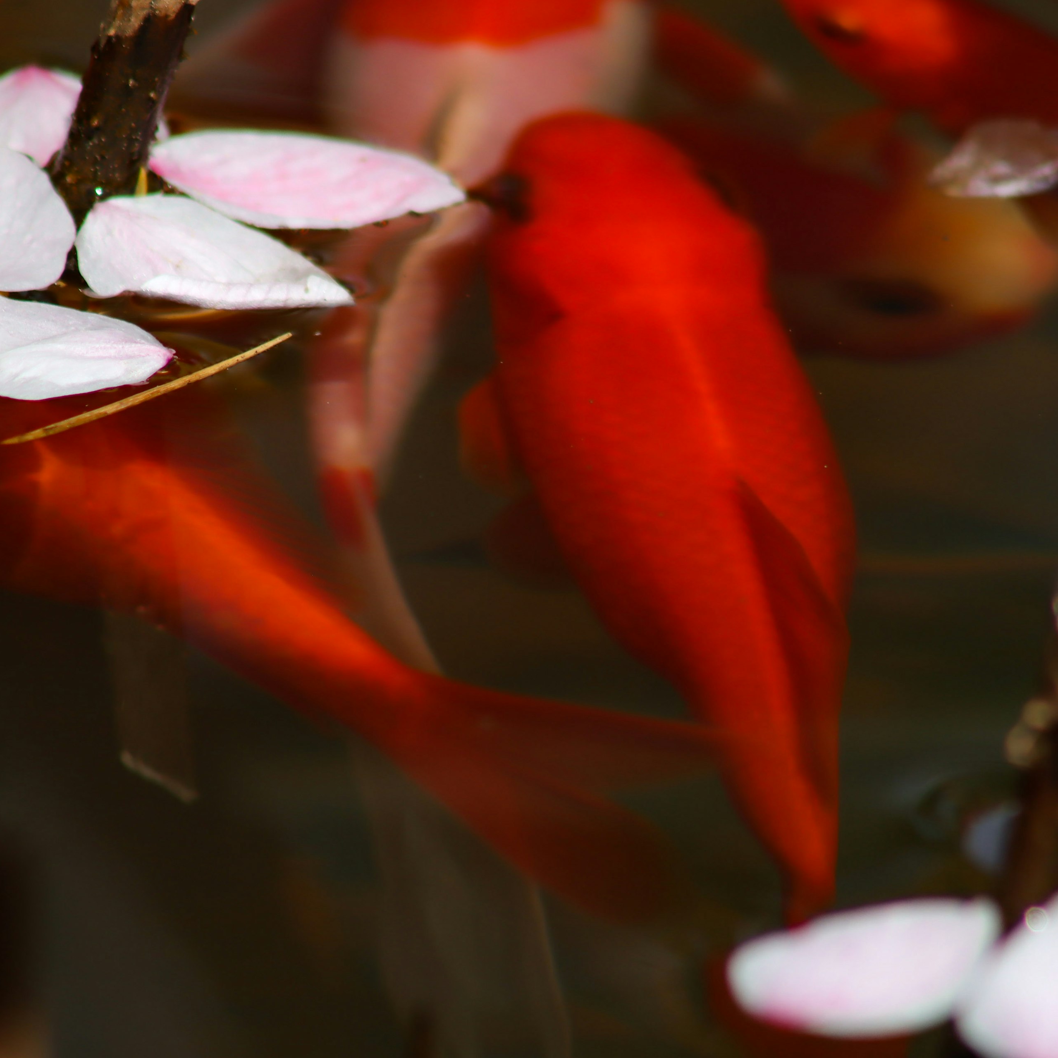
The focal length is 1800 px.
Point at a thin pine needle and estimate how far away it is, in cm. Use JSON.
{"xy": [143, 394], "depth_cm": 9.2}
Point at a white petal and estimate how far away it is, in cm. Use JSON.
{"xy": [302, 178], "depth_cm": 10.5}
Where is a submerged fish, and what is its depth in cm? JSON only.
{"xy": [674, 458], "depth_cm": 9.1}
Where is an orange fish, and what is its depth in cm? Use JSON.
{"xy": [293, 633], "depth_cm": 8.5}
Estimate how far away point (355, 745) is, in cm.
8.2
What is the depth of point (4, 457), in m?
0.091
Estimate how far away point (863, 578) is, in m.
0.091
